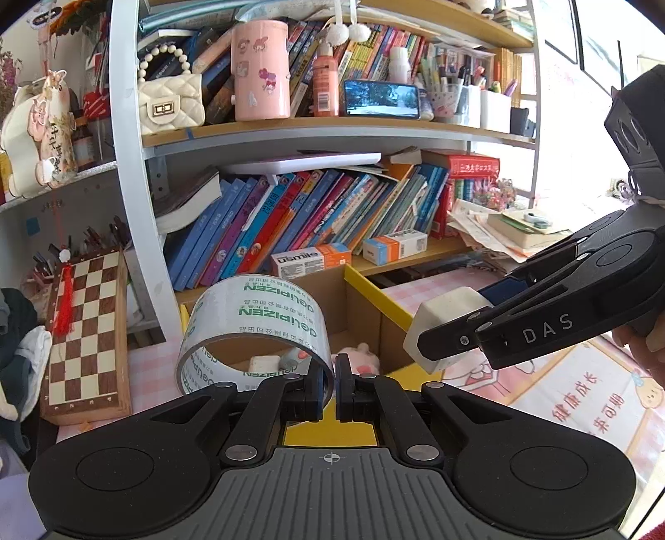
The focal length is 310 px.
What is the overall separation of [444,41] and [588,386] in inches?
29.39

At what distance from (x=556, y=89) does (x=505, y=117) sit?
93.4 centimetres

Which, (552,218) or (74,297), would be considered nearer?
(74,297)

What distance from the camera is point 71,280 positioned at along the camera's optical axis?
385 millimetres

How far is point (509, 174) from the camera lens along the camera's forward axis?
2.558 ft

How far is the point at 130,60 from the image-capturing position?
0.883 ft

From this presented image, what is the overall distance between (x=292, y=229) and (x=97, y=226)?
48.8 centimetres

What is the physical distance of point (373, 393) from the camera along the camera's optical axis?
0.322 feet

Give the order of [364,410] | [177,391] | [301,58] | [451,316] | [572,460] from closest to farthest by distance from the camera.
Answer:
[572,460], [364,410], [451,316], [177,391], [301,58]

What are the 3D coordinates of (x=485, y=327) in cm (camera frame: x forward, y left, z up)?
(11.4, -6.1, -1.6)

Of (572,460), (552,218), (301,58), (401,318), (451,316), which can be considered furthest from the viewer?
(552,218)

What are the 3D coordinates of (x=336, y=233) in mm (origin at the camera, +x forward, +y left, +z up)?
(640, -5, 111)

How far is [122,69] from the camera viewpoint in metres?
0.270

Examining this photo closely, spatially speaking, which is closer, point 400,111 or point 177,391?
point 177,391

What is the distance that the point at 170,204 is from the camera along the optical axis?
47.3cm

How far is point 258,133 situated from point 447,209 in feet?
1.555

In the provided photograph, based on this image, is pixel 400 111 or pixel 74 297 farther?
pixel 400 111

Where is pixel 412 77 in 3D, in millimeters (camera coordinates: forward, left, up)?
(537, -168, 448)

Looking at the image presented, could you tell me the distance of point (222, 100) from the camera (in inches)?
16.56

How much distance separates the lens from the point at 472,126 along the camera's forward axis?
55.5 cm

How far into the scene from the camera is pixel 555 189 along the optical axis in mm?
1167

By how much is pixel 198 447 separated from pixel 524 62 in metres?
1.064

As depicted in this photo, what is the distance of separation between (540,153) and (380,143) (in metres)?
0.466
